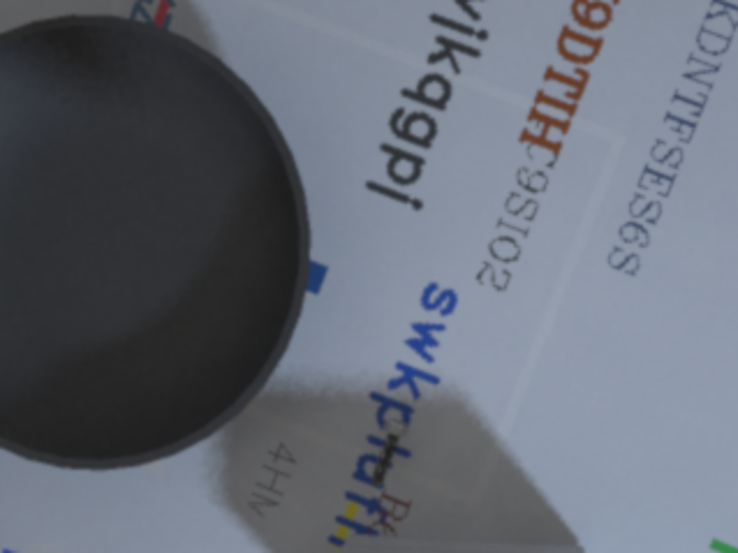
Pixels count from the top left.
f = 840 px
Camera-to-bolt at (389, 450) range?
24.3 centimeters
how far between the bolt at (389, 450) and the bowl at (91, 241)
10.8 centimeters
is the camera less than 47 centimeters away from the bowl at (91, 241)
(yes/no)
yes
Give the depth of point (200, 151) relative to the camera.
25.3 centimeters
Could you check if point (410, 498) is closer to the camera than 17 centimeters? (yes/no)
no
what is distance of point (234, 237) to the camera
25.2 centimeters
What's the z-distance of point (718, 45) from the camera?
23.2 centimeters
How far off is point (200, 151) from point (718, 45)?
15.1 centimeters
